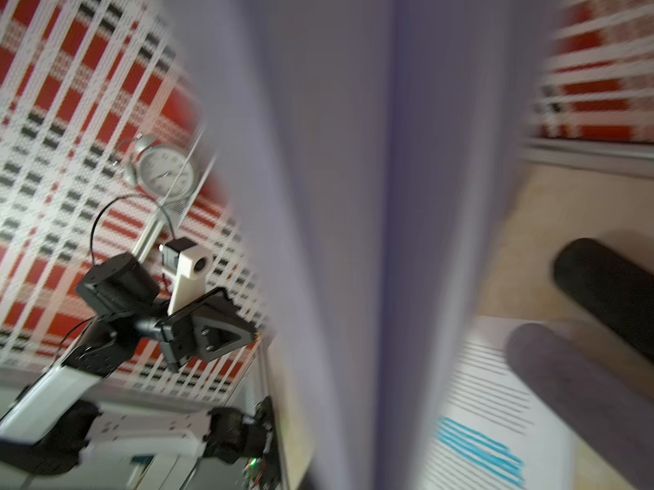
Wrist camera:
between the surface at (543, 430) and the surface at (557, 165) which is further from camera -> the surface at (557, 165)
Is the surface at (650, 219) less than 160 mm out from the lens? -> no
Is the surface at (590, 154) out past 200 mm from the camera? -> yes
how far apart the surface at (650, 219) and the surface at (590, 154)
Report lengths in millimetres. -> roughly 126 mm
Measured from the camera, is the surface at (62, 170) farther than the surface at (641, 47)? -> yes
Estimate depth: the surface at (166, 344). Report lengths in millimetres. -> roughly 349 mm
